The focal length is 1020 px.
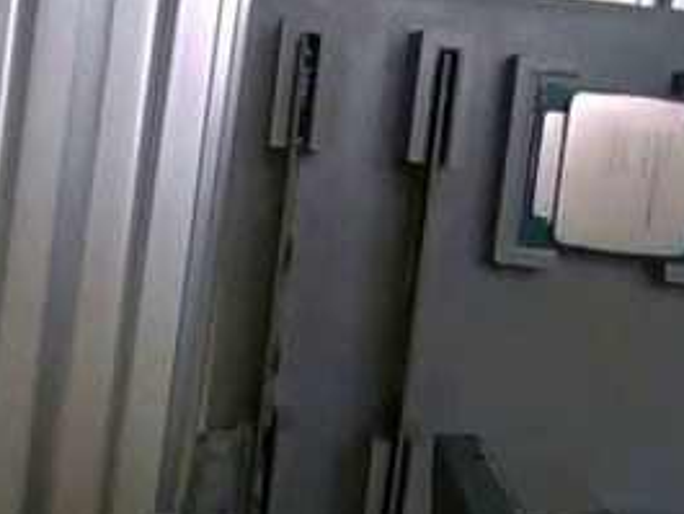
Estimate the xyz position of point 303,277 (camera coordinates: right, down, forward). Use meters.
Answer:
(-0.011, 0.006, 0.290)

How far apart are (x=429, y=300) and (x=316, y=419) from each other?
47 mm

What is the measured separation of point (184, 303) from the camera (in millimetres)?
297

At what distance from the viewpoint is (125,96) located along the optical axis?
28.6 centimetres

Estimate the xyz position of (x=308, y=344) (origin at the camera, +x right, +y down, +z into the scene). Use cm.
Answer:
(-1.0, 2.5, 29.3)

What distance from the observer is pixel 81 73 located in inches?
11.27

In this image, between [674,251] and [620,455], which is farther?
[620,455]

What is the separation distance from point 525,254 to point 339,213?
0.05 metres

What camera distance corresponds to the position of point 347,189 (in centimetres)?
28.8

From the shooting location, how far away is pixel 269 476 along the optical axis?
0.29m

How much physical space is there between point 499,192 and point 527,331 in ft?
0.14

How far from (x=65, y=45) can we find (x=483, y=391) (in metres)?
0.15

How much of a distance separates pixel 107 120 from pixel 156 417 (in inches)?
3.46

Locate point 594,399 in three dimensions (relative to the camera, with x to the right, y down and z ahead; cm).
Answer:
(7.2, 4.0, 30.2)

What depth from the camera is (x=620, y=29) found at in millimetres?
288

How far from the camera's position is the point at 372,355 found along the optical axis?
29.4 centimetres

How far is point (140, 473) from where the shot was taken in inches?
11.85

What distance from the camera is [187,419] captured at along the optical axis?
0.986ft

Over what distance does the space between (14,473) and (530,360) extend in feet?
0.50

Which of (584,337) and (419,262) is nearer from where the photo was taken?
(419,262)
